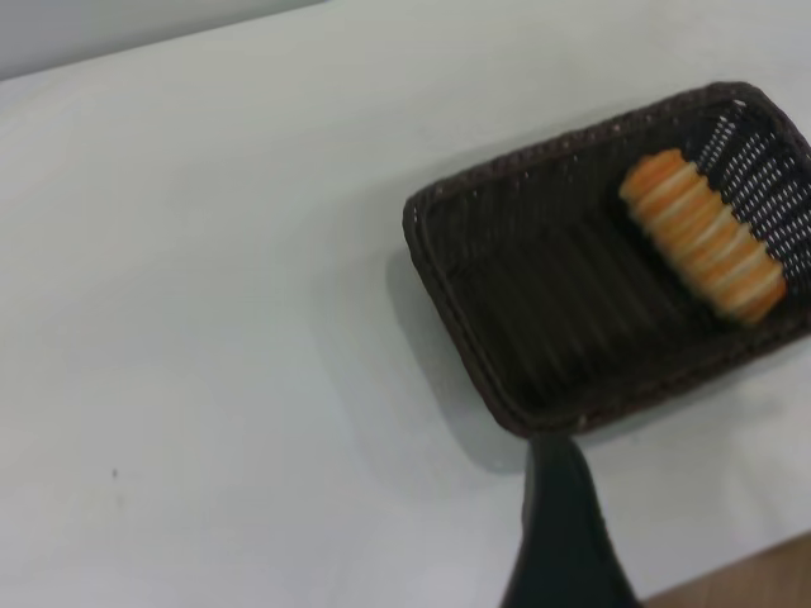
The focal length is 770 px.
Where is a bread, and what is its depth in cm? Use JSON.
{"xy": [703, 233], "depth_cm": 57.5}
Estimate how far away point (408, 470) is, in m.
0.556
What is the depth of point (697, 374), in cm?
48.9
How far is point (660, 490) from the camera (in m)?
0.560
